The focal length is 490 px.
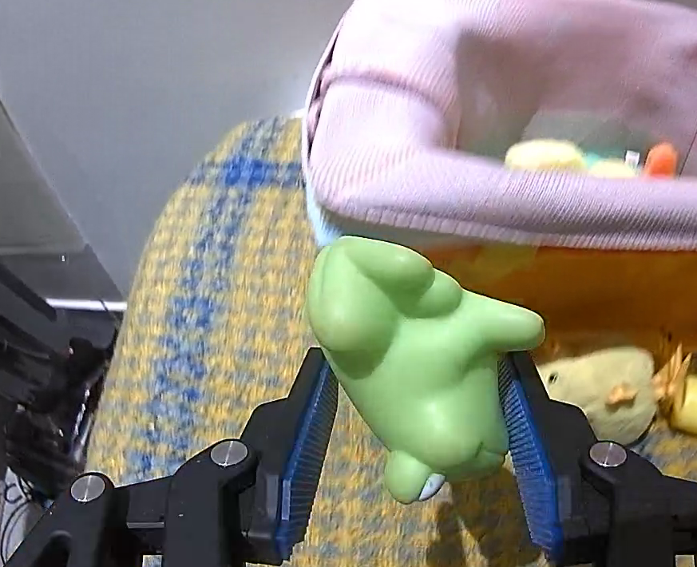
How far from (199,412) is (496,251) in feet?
0.636

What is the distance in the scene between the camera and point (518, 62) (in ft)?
0.859

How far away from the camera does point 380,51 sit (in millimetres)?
211

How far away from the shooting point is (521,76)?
10.59 inches

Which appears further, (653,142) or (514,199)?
(653,142)

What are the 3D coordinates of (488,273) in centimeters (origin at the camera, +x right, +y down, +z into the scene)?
(5.6, -0.4, 19.1)

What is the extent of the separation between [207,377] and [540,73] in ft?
0.910

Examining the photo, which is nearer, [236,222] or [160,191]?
[236,222]

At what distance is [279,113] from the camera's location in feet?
1.589

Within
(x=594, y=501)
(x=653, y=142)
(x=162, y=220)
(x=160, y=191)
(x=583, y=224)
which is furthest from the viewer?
(x=160, y=191)

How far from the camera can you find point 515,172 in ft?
0.520

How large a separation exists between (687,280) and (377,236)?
0.165 metres

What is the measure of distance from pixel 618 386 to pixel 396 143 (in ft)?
0.506

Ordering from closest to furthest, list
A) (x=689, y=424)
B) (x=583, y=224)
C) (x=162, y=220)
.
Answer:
(x=583, y=224)
(x=689, y=424)
(x=162, y=220)

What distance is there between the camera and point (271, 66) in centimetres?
44.1

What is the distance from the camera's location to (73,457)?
2.349ft

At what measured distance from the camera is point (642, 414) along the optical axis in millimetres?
206

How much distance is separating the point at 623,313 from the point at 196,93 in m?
0.445

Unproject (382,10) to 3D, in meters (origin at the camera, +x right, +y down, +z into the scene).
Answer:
(0.015, -0.149, 0.239)

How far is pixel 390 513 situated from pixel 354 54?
0.226 meters

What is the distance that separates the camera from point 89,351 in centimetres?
78.3

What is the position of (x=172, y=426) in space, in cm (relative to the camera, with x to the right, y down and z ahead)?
(-10.6, 8.5, 27.0)

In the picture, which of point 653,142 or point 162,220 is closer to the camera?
point 653,142
